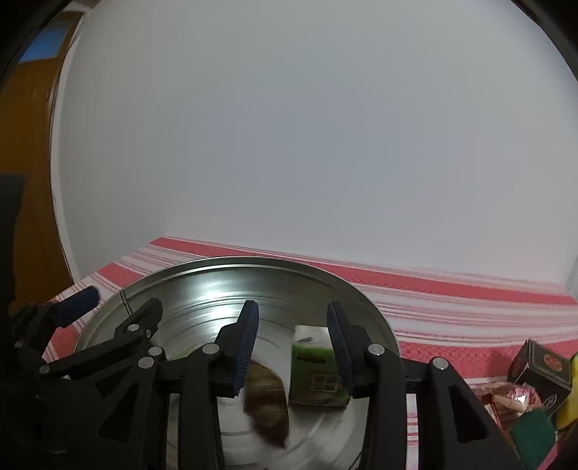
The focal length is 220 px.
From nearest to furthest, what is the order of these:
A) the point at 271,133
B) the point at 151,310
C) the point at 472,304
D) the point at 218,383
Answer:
the point at 218,383, the point at 151,310, the point at 472,304, the point at 271,133

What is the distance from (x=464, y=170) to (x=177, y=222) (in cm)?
66.5

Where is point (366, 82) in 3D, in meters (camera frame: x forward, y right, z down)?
(0.294, 0.131, -0.288)

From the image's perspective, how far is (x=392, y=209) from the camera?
15.08 inches

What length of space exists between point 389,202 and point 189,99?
0.486 meters

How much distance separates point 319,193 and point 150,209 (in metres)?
0.475

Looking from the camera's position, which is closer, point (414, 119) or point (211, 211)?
point (414, 119)

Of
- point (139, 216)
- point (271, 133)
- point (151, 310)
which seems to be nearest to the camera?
point (151, 310)

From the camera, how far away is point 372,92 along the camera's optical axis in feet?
0.988

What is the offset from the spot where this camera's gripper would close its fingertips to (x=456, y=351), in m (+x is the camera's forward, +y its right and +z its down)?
(0.066, 0.197, 0.086)

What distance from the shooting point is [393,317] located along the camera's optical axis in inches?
10.58

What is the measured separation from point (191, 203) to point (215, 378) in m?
0.511

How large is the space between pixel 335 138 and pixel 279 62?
18.9cm

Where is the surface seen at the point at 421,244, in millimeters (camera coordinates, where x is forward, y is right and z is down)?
(389, 255, -10)

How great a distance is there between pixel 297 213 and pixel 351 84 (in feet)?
0.895

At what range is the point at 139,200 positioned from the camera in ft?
1.781

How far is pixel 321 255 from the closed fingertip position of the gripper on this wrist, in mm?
333

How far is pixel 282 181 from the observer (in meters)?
0.422

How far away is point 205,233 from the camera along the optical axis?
52.5 cm

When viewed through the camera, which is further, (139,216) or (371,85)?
(139,216)

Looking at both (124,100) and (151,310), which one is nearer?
(151,310)

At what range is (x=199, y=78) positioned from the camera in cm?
36.7

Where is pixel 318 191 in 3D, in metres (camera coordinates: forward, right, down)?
(0.412, 0.052, -0.109)

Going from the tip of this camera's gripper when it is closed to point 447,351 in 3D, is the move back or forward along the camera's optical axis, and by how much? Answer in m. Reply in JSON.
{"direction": "forward", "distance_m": 0.070}

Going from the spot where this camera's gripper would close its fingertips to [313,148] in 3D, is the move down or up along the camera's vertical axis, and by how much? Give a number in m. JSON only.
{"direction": "up", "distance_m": 0.221}

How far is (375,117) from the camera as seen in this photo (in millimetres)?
324

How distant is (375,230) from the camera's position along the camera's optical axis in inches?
16.09
